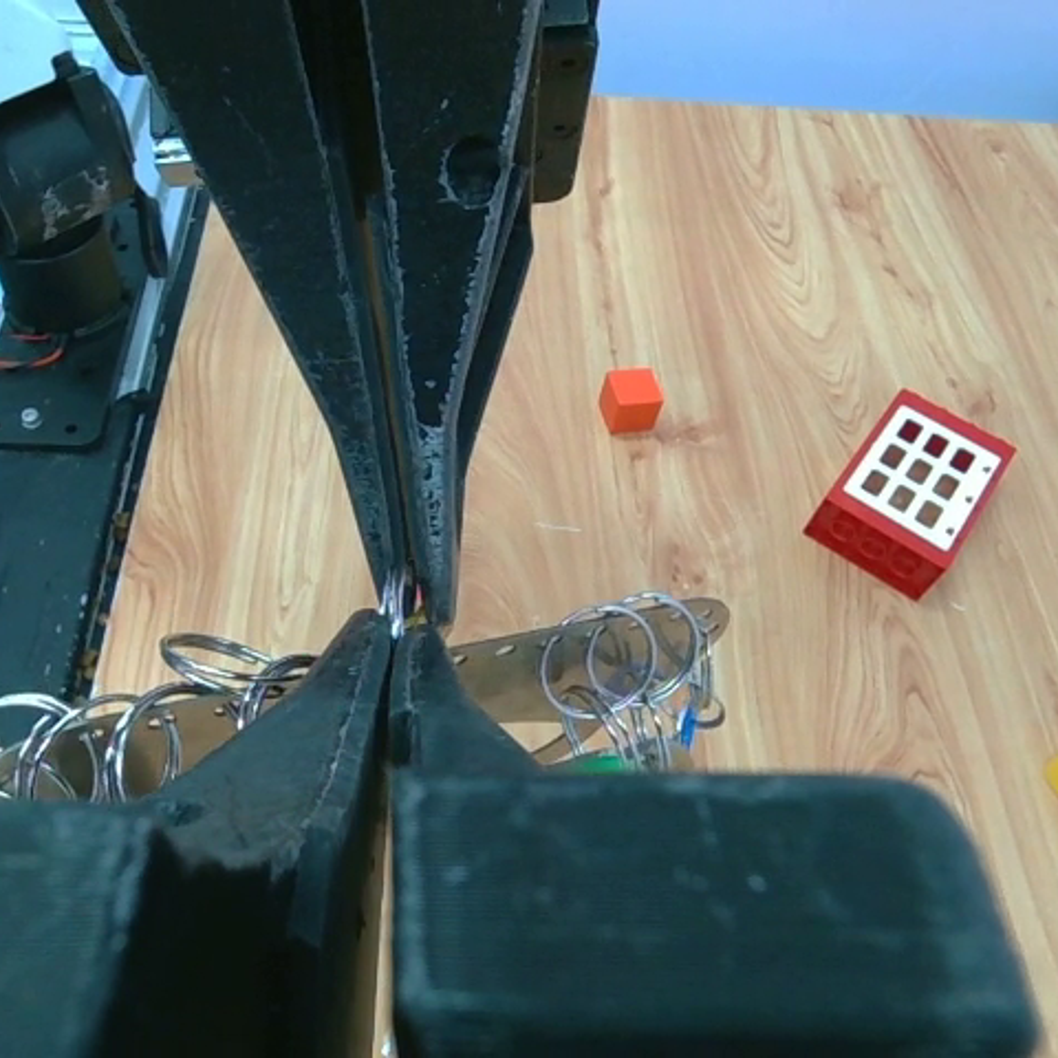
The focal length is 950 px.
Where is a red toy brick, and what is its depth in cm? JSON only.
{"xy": [900, 508], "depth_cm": 45.5}
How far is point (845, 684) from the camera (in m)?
0.437
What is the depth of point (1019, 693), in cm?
43.9
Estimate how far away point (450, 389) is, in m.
0.139
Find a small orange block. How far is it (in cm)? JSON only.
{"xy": [627, 395], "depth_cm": 49.9}
